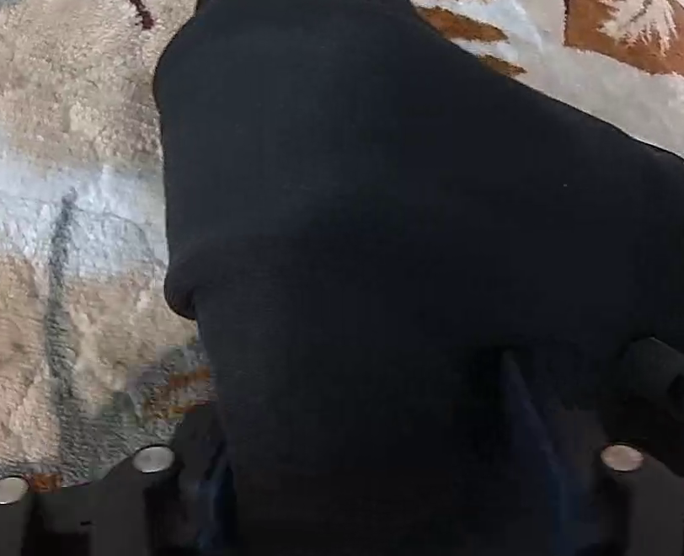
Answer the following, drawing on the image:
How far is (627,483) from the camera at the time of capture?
0.222 feet

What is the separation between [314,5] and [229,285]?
63 mm

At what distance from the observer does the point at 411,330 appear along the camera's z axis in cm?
10.4

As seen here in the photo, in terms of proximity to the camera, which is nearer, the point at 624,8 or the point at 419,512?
the point at 419,512

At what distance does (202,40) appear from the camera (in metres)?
0.10

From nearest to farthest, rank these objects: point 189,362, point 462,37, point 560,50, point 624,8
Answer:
point 189,362 → point 462,37 → point 560,50 → point 624,8

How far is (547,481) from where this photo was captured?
0.08 meters

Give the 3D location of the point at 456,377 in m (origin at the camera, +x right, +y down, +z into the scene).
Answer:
(0.024, 0.022, 0.108)

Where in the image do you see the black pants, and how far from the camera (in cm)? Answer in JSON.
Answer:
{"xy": [412, 211], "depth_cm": 10.3}

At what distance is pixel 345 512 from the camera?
0.10 m

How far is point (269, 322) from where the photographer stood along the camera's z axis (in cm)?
9.7

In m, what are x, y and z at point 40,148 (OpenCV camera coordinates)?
(-0.075, -0.029, 0.110)

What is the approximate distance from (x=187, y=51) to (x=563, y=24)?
0.572 feet

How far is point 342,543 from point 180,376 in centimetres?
5.3

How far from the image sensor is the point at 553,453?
0.264 ft

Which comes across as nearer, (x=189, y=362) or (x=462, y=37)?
(x=189, y=362)

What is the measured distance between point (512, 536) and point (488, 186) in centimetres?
8.4

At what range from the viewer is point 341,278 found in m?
0.10
